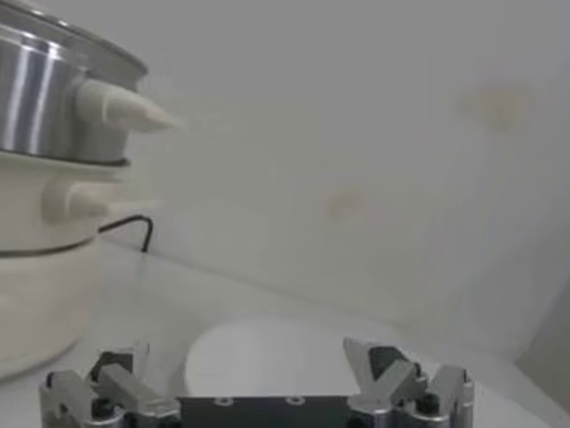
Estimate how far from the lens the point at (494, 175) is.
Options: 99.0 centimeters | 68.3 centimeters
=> 68.3 centimeters
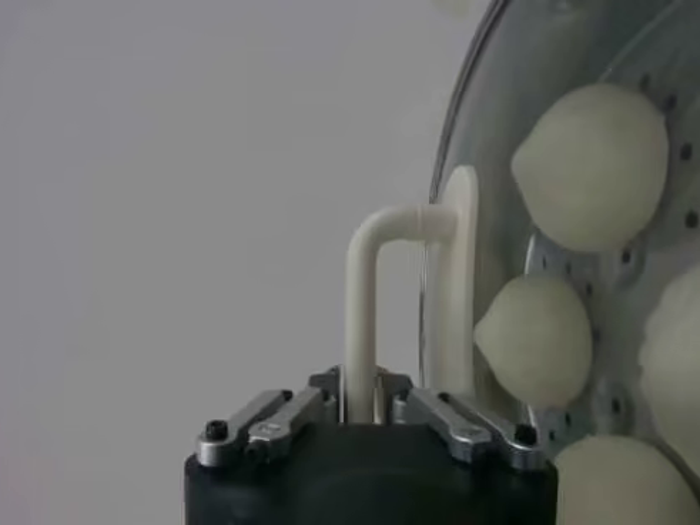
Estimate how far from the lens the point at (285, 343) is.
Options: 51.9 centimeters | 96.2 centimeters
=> 51.9 centimeters
